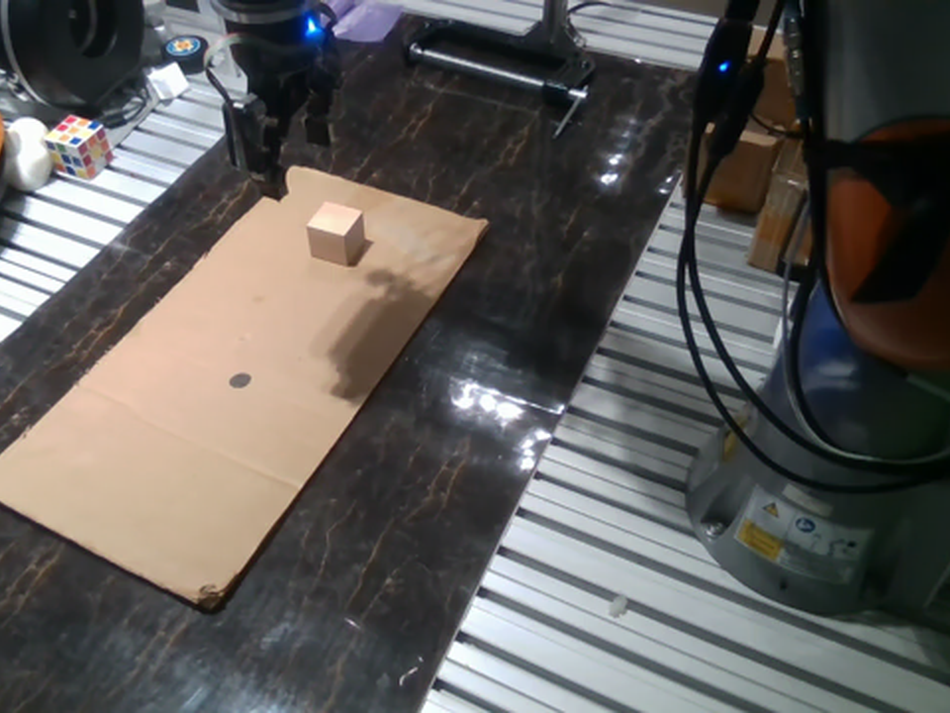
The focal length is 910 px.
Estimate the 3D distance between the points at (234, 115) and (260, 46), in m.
0.057
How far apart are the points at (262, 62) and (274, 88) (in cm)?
3.0
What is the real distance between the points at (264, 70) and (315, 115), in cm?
12.1
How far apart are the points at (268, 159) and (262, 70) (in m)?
0.075
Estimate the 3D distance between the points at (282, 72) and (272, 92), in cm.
2.4
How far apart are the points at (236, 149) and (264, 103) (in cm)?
4.4
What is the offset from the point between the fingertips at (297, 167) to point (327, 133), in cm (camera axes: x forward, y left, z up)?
1.3, -2.6, 3.4
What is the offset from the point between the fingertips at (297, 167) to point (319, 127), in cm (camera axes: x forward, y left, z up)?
1.2, -1.9, 3.9
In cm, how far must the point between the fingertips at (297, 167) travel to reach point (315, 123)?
4.7
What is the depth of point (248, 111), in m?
0.717
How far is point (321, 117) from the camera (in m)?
0.835
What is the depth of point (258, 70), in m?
0.720
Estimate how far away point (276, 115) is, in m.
0.759
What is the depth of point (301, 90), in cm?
77.8
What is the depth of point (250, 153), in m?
0.740
